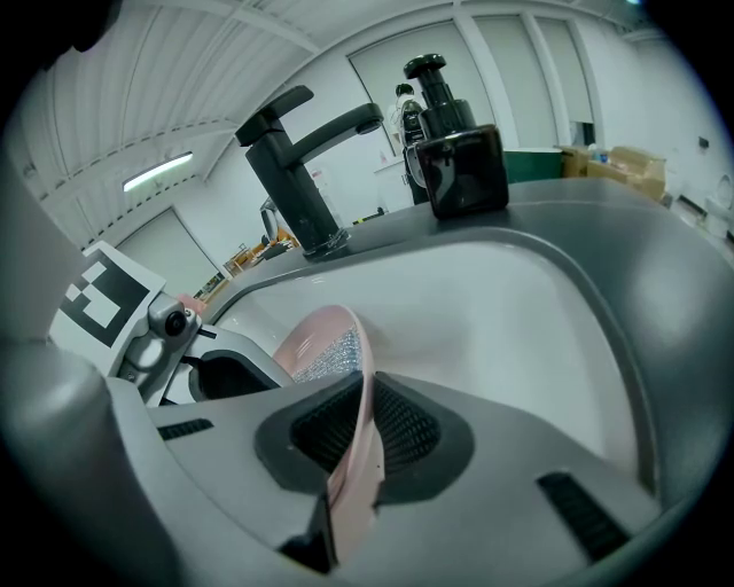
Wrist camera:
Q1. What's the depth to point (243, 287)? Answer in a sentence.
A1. It's roughly 292 mm from the lens.

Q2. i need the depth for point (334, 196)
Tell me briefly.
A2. Roughly 2653 mm.

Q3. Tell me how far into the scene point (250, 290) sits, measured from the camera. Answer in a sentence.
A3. It's roughly 283 mm from the lens.

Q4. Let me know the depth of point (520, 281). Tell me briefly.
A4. Close to 94 mm.

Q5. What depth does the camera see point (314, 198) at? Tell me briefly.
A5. 185 mm from the camera.

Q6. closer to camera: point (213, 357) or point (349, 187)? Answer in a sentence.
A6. It's point (213, 357).

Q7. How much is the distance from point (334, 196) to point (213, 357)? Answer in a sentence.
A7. I get 3050 mm.

